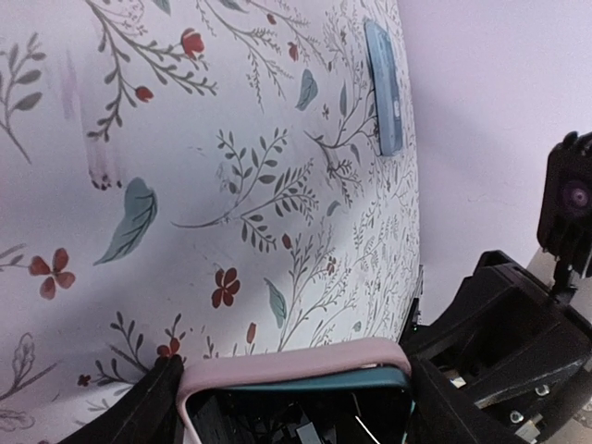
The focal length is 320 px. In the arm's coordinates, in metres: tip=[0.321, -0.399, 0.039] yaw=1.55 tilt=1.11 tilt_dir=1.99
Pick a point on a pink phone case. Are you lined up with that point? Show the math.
Pink phone case: at (336, 358)
Spot straight below the gripper: (294, 377)
Gap right in the image ~ -0.003 m
Gap up in the image ~ 0.013 m
Image right, in the arm's axes = (cos(yaw), sin(yaw)) = (cos(1.55), sin(1.55)) = (0.021, 1.000)
Image up, in the arm's axes = (-sin(yaw), cos(yaw)) = (-1.000, 0.021)
Move = gap right * image right + gap up * image up = -0.003 * (0.021, 1.000) + 0.013 * (-1.000, 0.021) = (-0.013, -0.003) m
New position = tip + move = (0.321, -0.399) + (-0.013, -0.003) = (0.308, -0.402) m
Distance to move = sqrt((-0.013)**2 + (-0.003)**2) = 0.013 m
Lined up (within 0.02 m)? 0.013 < 0.02, so yes
